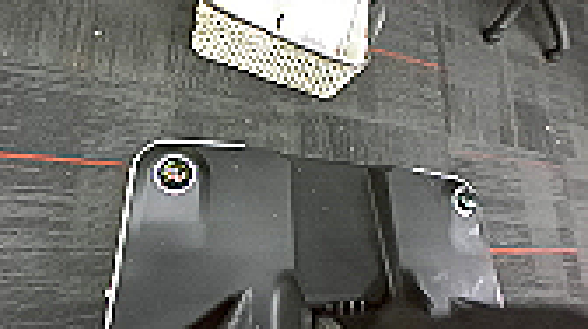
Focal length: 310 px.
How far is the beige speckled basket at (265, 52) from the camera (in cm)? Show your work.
Real size ≈ 36.6 cm
Edges: (197, 25), (342, 84)
Size in the image = sqrt((342 - 197)^2 + (84 - 25)^2) = 157 px
Depth = focal length * real size / size in the image = 310 * 36.6 / 157 = 72.3 cm
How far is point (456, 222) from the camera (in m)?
0.601
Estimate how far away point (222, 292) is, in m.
0.404
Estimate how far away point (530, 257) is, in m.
1.085
